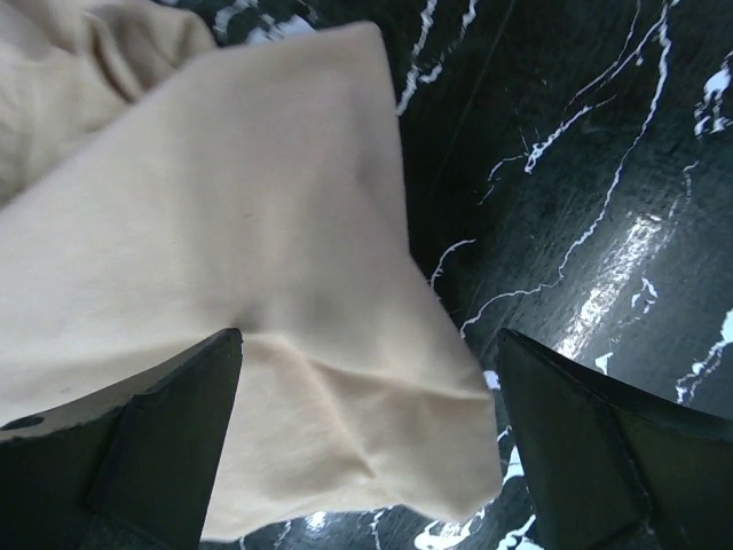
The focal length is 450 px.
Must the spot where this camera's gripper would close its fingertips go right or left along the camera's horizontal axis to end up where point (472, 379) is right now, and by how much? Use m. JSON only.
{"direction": "right", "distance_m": 0.037}

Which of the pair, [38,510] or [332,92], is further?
[332,92]

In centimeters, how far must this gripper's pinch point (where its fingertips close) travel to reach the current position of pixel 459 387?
3.7

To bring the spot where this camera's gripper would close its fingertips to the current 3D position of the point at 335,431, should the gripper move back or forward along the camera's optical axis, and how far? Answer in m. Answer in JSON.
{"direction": "forward", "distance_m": 0.023}

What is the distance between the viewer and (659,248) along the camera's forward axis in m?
0.160

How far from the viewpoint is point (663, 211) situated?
15.5 centimetres

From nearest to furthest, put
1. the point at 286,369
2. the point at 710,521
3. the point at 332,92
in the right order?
the point at 710,521
the point at 332,92
the point at 286,369

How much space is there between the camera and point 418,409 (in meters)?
0.160

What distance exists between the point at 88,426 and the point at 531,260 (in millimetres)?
148

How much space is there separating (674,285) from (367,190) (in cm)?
11.9

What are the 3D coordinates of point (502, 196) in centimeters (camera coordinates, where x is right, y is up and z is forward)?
(4.7, 3.0, 16.2)

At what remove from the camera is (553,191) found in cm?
15.8

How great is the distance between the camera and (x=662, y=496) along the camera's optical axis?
0.064m

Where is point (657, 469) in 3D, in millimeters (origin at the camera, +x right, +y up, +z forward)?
(42, -28, 65)

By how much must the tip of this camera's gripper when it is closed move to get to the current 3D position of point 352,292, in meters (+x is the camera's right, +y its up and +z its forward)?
(-0.005, 0.015, 0.002)

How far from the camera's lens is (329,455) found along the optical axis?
176 millimetres

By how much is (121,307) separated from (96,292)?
0.42 inches

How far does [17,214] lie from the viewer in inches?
6.26

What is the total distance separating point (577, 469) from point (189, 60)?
0.560 feet

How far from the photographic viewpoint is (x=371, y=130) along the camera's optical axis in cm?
14.6

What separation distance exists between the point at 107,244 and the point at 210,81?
0.227 feet

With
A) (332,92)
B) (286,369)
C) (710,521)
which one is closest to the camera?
(710,521)

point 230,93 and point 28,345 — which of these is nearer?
point 230,93

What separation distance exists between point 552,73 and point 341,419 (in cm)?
13.9

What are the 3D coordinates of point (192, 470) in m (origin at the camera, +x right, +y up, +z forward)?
(-0.043, -0.046, 0.108)

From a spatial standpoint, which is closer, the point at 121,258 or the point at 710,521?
the point at 710,521

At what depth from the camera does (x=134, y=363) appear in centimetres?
17.3
